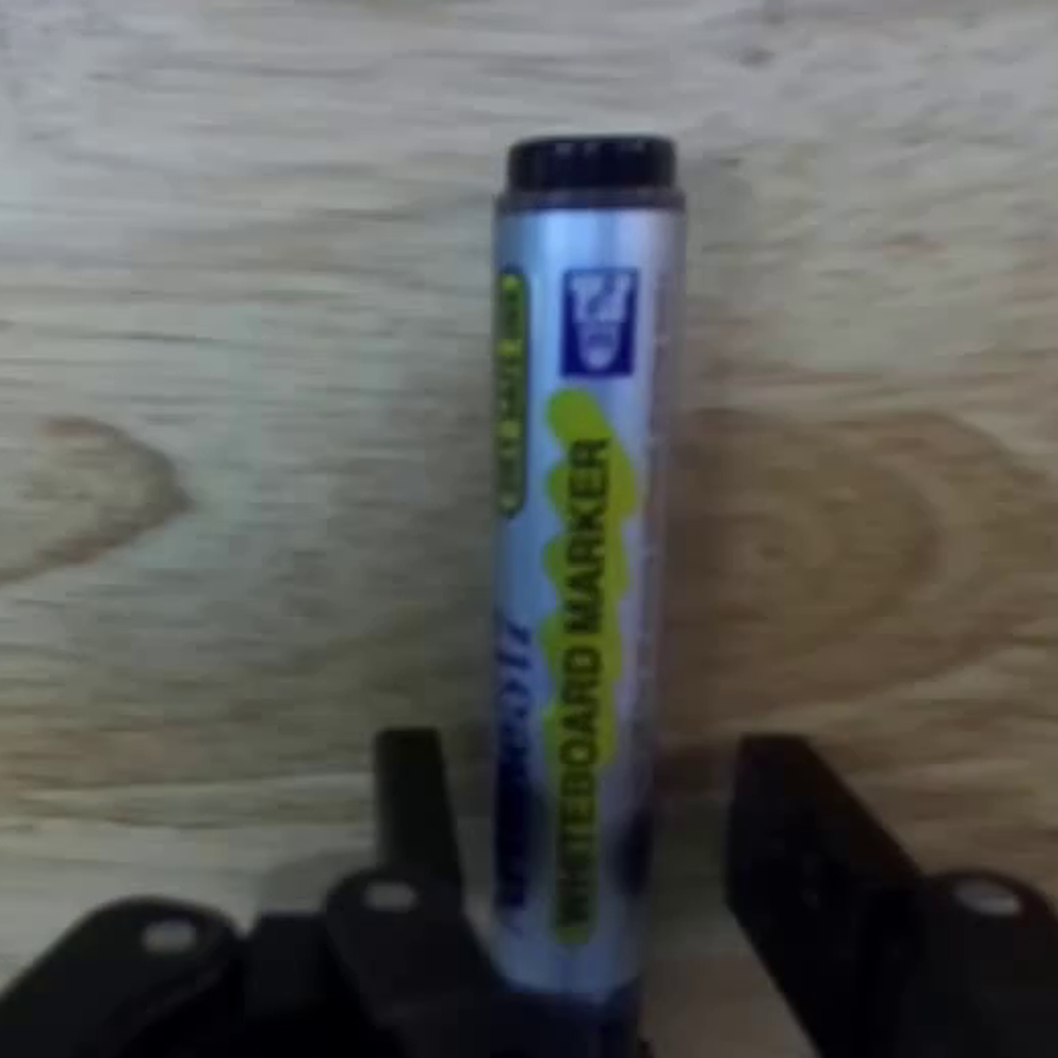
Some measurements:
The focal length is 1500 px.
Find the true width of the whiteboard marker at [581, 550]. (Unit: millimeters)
To fit around the whiteboard marker at [581, 550], the fingers should spread 17mm.

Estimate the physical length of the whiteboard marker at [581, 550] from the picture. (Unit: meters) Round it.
The physical length of the whiteboard marker at [581, 550] comes to roughly 0.09m.

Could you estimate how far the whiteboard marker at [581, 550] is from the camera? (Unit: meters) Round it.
In this image, the depth of the whiteboard marker at [581, 550] is roughly 0.15m.

